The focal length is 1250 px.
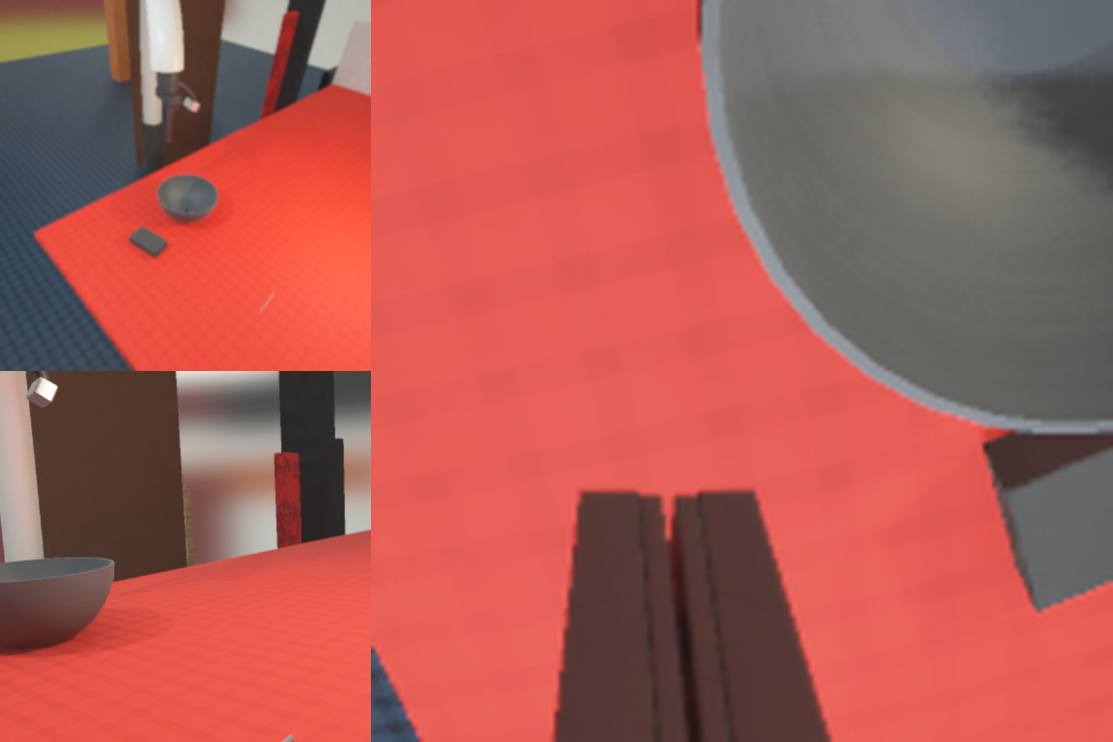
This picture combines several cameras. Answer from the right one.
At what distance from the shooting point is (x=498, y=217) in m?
0.30

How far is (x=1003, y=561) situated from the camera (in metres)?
0.39

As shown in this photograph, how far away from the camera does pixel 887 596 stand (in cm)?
39.3

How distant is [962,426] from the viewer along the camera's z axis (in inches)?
14.15

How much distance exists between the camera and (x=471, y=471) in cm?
34.2

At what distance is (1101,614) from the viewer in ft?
1.37

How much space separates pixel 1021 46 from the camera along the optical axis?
293mm
